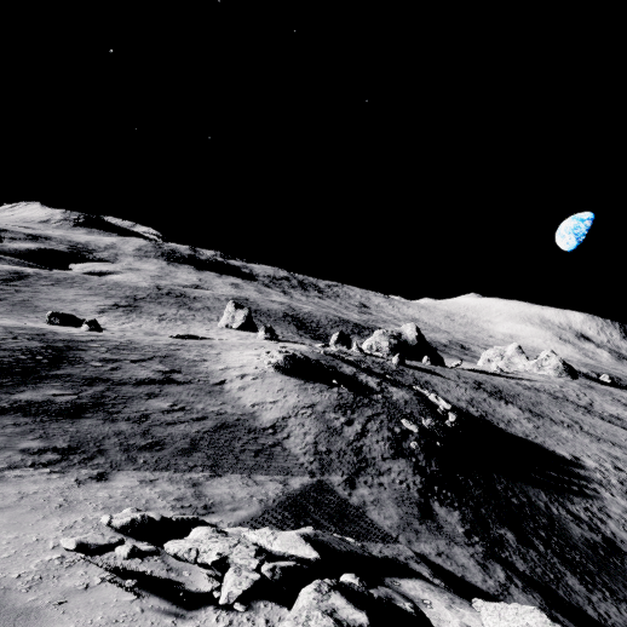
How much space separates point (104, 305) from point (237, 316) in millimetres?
21854

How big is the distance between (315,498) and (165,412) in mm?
6538

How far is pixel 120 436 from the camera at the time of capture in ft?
35.9

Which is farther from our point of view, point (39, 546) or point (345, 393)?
point (345, 393)

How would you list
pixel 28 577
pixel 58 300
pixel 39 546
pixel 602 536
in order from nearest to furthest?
pixel 28 577
pixel 39 546
pixel 602 536
pixel 58 300

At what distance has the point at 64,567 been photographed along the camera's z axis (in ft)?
14.4

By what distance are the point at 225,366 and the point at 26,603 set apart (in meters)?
20.0

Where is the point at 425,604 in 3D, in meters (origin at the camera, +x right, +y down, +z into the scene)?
(1.27, 3.34, 4.30)

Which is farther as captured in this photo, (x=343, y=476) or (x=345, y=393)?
(x=345, y=393)

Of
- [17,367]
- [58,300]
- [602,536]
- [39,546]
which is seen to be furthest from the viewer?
[58,300]

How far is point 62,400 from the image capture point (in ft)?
39.8

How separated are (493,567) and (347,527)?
15.1ft

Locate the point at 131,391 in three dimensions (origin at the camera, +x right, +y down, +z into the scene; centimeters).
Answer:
(-735, 321, 1508)

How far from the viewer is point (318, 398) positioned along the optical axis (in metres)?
21.1

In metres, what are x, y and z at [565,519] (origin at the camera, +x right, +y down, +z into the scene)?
(11.42, 9.47, 17.68)

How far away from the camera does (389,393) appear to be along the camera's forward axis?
85.5ft

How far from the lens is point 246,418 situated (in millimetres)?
16321

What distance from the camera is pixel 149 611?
400 cm

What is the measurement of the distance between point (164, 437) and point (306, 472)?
5.05m

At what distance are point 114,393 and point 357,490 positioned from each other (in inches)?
382

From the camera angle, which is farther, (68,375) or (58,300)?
(58,300)

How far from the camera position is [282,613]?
4193 millimetres

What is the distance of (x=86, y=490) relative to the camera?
23.2ft
